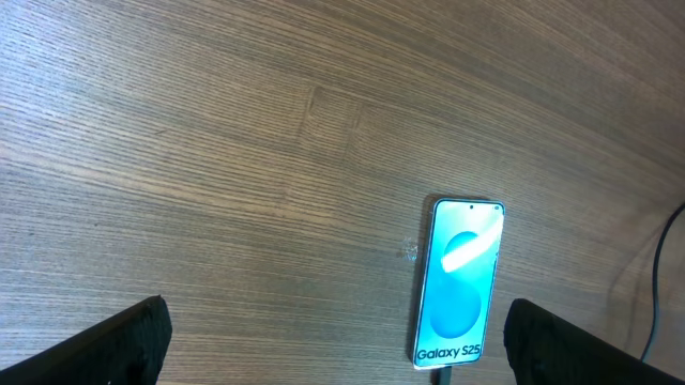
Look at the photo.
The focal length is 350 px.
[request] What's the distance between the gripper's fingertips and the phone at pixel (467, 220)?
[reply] 216 mm
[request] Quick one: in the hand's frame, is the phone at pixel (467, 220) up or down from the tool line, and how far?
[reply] down: 73 mm
